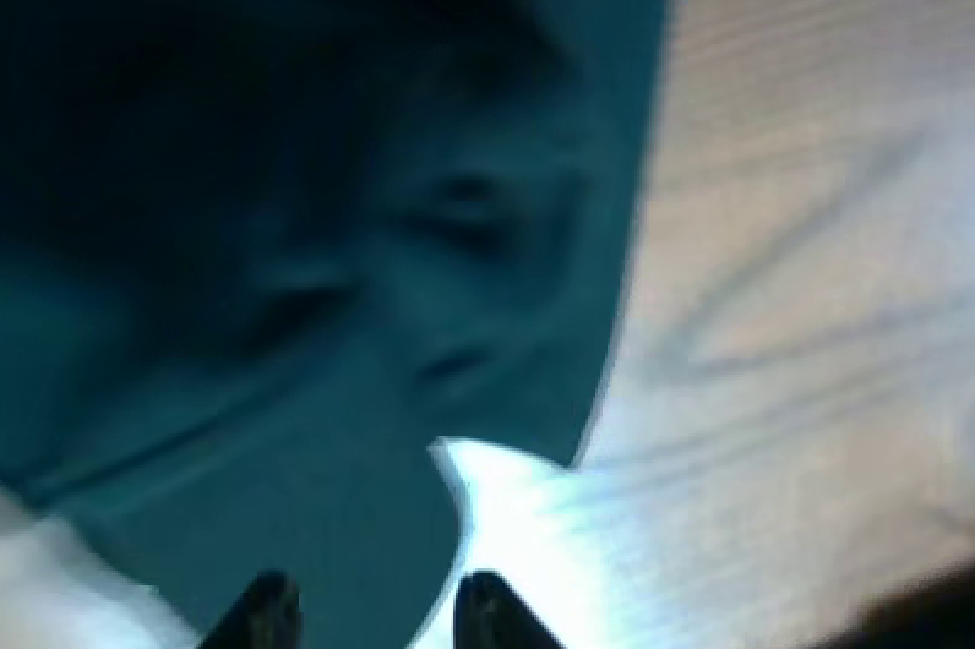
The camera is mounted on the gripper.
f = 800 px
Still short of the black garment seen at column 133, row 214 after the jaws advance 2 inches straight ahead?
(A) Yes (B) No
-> (A)
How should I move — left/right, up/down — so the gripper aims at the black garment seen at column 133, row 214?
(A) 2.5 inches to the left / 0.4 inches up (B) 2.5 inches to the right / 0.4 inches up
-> (A)
